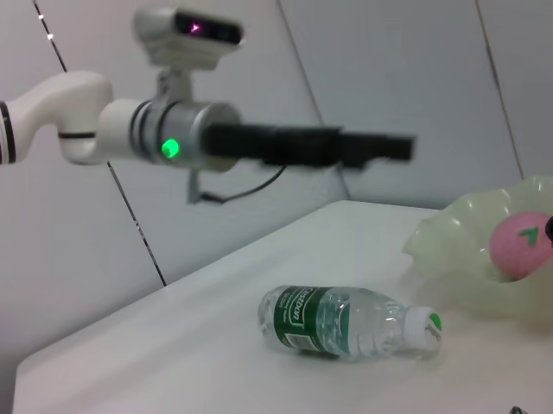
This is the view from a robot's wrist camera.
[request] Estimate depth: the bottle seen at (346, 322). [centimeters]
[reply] About 44.3cm.
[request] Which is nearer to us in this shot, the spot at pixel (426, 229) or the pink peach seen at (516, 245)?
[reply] The pink peach seen at (516, 245).
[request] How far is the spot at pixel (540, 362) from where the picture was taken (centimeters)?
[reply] About 37.8cm.
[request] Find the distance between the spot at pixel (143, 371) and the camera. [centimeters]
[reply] About 59.7cm.
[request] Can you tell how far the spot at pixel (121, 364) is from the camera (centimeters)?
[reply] About 63.7cm.
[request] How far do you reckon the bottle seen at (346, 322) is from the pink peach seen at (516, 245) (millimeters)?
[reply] About 164mm.
